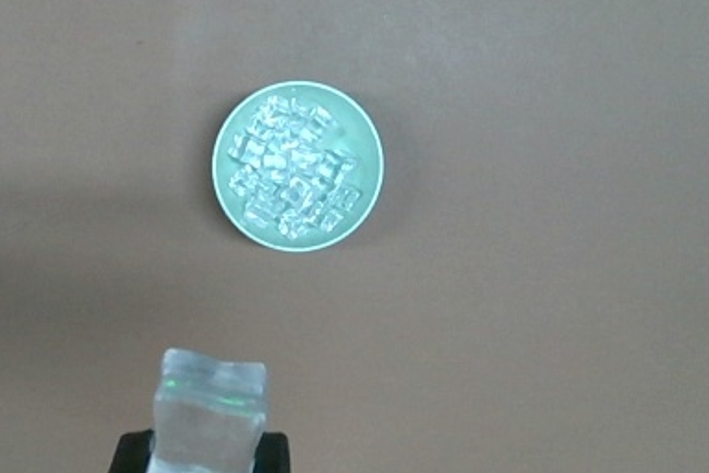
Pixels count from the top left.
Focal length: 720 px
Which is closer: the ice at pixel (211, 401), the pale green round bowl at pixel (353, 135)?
The ice, I think.
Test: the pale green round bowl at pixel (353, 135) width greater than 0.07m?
yep
